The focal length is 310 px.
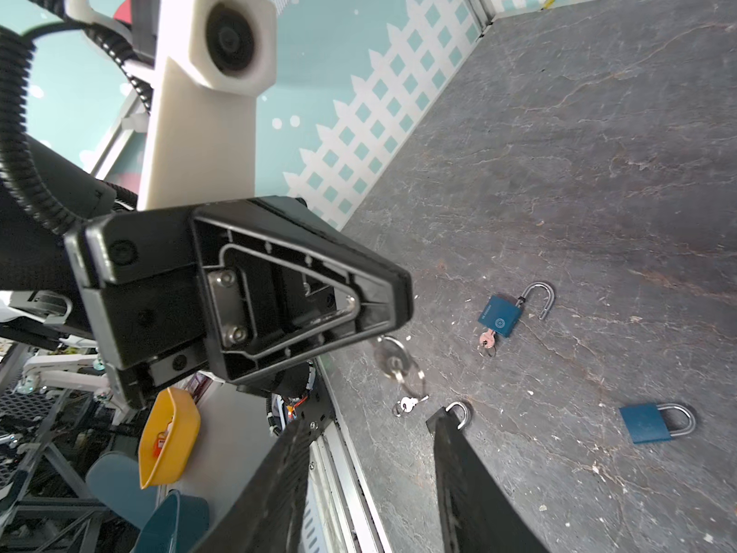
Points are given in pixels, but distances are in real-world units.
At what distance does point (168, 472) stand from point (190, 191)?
79.7cm

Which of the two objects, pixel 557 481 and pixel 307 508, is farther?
pixel 307 508

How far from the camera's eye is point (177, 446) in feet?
2.269

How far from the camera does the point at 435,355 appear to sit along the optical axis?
0.405m

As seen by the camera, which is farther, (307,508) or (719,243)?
(307,508)

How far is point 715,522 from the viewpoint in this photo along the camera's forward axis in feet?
0.684

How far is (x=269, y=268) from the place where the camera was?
4.86 inches

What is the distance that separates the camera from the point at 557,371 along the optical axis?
0.305 m

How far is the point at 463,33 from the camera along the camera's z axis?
69.8cm

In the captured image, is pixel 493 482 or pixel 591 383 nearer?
pixel 493 482

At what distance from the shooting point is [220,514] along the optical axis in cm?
57.6

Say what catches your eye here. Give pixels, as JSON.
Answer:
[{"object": "key", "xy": [391, 355]}]

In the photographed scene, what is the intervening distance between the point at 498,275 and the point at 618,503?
8.78 inches

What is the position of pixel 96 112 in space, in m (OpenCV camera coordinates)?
(-0.459, -0.260, 0.517)

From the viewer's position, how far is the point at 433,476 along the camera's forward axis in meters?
0.346

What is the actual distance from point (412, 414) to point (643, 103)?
1.446ft

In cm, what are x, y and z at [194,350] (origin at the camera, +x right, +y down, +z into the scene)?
(-7.2, 2.8, 12.9)

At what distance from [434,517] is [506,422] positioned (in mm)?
119
